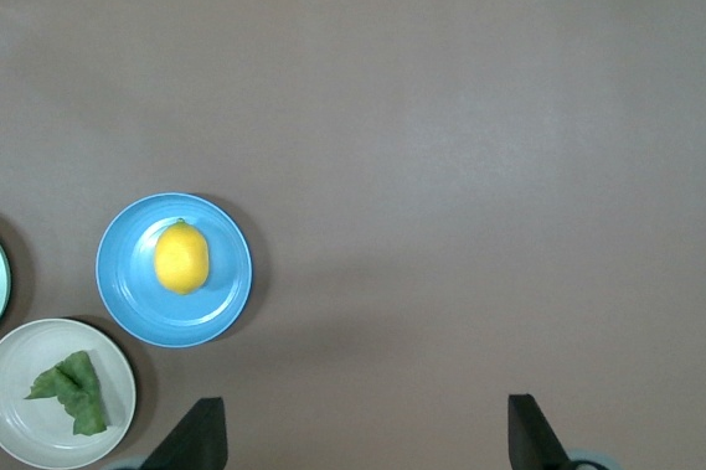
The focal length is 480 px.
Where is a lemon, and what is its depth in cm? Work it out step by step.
Position in the image: (180, 251)
Edges: (165, 286), (199, 232)
Apparent span = √((199 − 165)² + (286 − 232)²) = 64 px
Real span ≈ 7.4 cm
Distance from the camera = focal length × real span / apparent span = 480 × 7.4 / 64 = 55.5 cm
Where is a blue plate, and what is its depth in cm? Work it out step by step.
Position in the image: (161, 318)
Edges: (96, 269), (251, 269)
Apparent span = 251 − 96 = 155 px
Real span ≈ 19.4 cm
Distance from the camera = focal length × real span / apparent span = 480 × 19.4 / 155 = 60.1 cm
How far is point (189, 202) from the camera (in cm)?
60.7
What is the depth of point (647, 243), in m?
0.628
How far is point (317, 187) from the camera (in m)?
0.624
